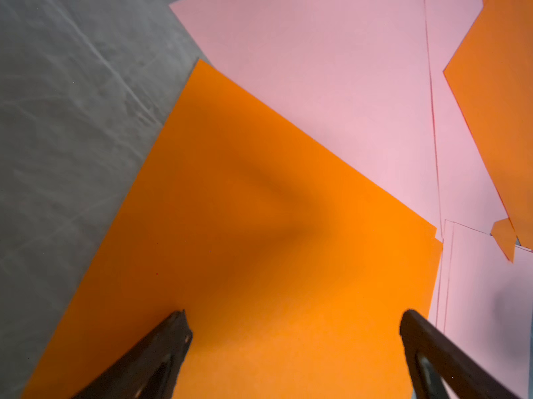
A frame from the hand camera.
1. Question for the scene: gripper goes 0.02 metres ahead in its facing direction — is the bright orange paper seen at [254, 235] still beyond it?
Yes
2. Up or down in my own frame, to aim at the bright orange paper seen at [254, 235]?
Up
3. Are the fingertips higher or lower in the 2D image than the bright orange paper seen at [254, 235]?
Lower
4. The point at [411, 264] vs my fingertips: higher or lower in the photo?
Higher
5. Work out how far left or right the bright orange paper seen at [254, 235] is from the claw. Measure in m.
Left: 0.021 metres
